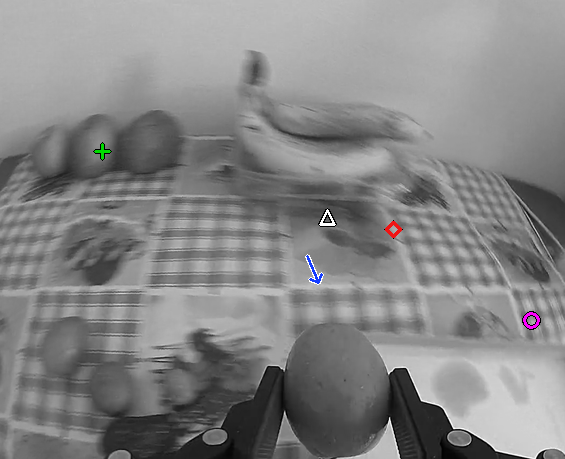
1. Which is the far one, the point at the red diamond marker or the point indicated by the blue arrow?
the point at the red diamond marker
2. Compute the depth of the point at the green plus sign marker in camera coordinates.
0.342 m
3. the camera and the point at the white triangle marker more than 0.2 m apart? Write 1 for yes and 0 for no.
1
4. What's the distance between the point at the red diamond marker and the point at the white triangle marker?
0.072 m
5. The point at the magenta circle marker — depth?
0.267 m
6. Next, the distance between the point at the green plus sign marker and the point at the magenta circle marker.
0.521 m
